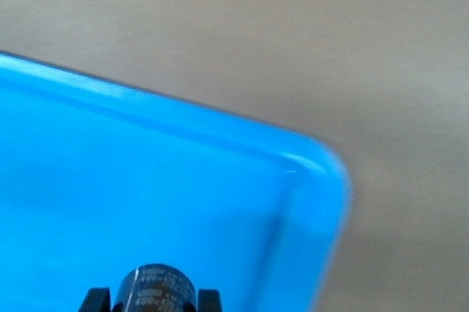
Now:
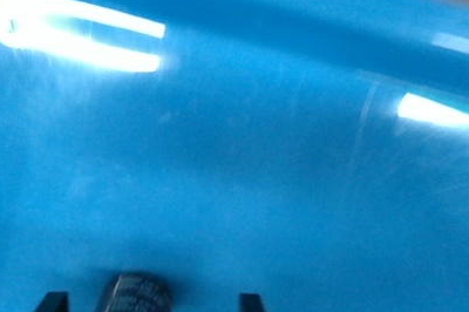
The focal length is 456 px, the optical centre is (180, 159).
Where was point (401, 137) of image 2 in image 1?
[112, 145]
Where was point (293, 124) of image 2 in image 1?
[50, 136]
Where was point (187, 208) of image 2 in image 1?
out of view
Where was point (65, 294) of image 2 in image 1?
on the gripper
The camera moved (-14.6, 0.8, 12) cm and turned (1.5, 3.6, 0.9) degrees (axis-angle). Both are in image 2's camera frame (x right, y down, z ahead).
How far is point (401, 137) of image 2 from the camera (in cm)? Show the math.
In image 1: (112, 145)
Lens distortion: small
Corrected for the turn = (112, 145) rotated by (-1.5, -3.6, -0.9) degrees = (82, 158)
Shift in x = 82 - 401 = -319 px
Pixels from centre = 82 - 180 = -98 px
Depth = (focal length × move right - pixels from centre × move ahead) / shift = (456 × (-14.6) - (-98) × 12) / (-319) = (-6657.6 - (-1176)) / (-319) = -5481.6 / (-319) = 17.2 cm
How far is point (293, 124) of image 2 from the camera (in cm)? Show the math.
In image 1: (50, 136)
Lens distortion: small
Corrected for the turn = (50, 136) rotated by (-1.5, -3.6, -0.9) degrees = (18, 150)
Shift in x = 18 - 293 = -275 px
Pixels from centre = 18 - 180 = -162 px
Depth = (focal length × move right - pixels from centre × move ahead) / shift = (456 × (-14.6) - (-162) × 12) / (-275) = (-6657.6 - (-1944)) / (-275) = -4713.6 / (-275) = 17.1 cm
